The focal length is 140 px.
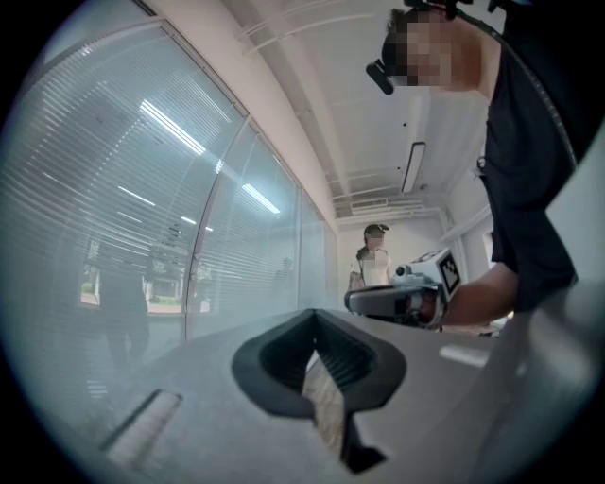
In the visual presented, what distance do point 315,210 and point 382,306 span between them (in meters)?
2.258

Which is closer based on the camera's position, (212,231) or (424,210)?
(212,231)

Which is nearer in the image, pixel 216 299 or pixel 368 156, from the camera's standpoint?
pixel 216 299

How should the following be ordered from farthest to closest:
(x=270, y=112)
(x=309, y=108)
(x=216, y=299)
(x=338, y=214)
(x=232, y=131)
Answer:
1. (x=338, y=214)
2. (x=309, y=108)
3. (x=270, y=112)
4. (x=232, y=131)
5. (x=216, y=299)

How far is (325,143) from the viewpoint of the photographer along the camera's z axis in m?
2.297

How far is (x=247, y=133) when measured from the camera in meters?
0.953

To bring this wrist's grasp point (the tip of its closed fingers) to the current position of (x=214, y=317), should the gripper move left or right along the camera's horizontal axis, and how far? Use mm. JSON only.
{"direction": "left", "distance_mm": 472}

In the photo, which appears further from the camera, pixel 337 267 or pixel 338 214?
pixel 338 214

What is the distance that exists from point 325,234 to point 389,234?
2018 millimetres

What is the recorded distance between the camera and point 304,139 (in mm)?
2213

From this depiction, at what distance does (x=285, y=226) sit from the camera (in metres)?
1.406

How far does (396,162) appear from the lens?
8.243 ft

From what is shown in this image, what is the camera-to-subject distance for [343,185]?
3.346 m

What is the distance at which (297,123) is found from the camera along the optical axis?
1.951 meters

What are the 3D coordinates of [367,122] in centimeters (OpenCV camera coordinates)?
(102.6, -196.1, 187.7)

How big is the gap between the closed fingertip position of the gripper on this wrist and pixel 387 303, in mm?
93

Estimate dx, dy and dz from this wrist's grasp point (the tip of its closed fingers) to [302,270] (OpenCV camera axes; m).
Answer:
(-0.050, 0.303, 1.489)

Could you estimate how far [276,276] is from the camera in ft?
3.779

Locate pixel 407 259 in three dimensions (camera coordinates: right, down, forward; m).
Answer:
(2.553, 0.498, 3.112)

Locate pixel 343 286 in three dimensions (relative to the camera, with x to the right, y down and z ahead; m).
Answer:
(0.926, 1.159, 3.331)

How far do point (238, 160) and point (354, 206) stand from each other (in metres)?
3.062

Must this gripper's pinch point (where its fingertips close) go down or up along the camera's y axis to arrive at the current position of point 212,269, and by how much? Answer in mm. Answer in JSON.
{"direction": "down", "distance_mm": 101}

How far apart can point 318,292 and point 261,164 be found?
176.9 centimetres

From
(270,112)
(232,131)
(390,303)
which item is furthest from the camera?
(270,112)

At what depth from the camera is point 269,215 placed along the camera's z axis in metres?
1.178

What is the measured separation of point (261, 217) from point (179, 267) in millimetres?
675

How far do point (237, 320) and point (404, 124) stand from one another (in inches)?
131.91
